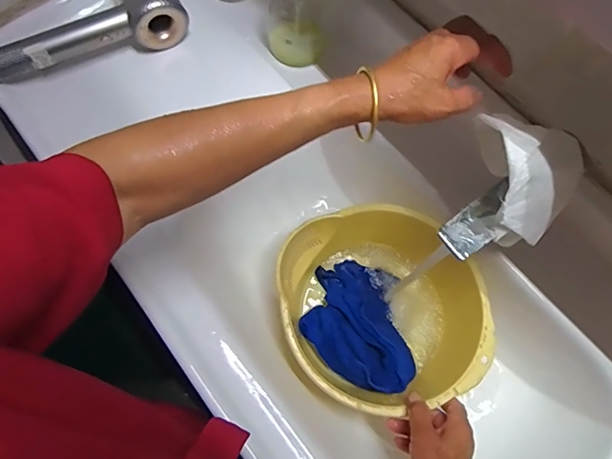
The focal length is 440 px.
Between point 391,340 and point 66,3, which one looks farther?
point 66,3

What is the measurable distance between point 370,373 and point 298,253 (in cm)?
17.2

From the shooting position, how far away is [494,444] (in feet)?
1.79

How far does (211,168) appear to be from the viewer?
0.32 m

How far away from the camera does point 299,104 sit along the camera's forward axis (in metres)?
0.33

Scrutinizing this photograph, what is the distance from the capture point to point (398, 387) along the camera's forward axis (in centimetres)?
53.5

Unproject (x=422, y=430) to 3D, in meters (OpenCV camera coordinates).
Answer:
(0.112, 0.194, 0.426)

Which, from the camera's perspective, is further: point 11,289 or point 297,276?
point 297,276

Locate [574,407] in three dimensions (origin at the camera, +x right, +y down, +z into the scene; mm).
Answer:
(315, 208, 517)

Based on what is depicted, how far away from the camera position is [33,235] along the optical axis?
245mm

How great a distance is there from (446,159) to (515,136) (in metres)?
0.26

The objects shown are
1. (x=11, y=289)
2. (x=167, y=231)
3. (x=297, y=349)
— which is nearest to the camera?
(x=11, y=289)

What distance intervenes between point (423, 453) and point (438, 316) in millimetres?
218

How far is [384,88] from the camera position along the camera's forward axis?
0.33 meters

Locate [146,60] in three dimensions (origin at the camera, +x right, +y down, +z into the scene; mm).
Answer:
(-234, -249, 640)

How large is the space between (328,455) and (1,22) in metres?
0.71

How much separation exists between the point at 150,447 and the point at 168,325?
7.86 inches

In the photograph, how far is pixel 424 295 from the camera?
60.5cm

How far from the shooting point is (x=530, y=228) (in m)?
0.41

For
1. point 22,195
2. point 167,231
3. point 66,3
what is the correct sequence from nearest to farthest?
point 22,195, point 167,231, point 66,3

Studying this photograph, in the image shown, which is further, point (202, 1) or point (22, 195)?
point (202, 1)

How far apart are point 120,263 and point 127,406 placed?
208mm

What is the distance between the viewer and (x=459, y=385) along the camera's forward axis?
0.48m
